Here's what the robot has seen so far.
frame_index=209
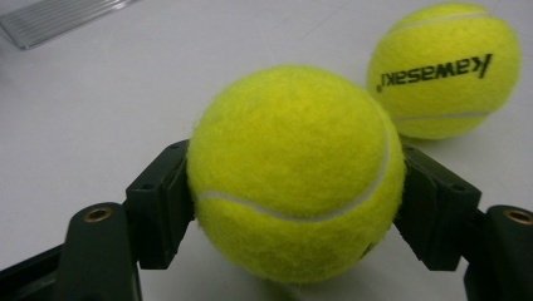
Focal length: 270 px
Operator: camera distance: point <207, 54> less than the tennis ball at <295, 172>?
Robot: No.
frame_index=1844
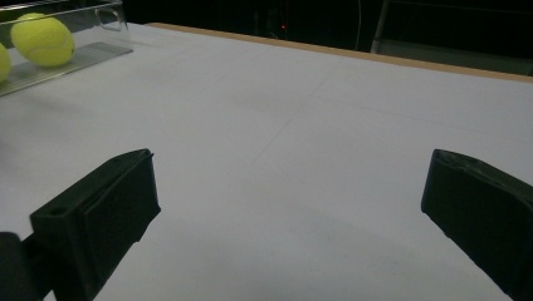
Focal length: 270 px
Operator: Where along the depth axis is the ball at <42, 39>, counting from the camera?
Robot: 33.2 cm.
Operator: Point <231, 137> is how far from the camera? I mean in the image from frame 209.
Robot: 5.3 cm.
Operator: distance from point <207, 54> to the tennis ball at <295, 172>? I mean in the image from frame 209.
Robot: 20.0 cm.
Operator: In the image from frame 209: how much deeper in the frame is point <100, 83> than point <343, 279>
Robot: 9.3 cm.
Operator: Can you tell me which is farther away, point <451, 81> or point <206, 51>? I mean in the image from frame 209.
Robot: Point <206, 51>.
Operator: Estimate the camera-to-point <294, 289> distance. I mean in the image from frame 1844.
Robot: 13.9 cm.
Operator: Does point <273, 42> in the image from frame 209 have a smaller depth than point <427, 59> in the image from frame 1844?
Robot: Yes.
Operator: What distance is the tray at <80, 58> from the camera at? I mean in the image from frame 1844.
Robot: 37.7 cm.
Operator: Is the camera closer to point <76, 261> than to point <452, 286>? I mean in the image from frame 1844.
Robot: Yes.
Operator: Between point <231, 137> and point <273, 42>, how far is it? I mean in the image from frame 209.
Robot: 20.0 cm.
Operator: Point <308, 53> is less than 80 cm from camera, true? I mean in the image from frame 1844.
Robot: Yes.
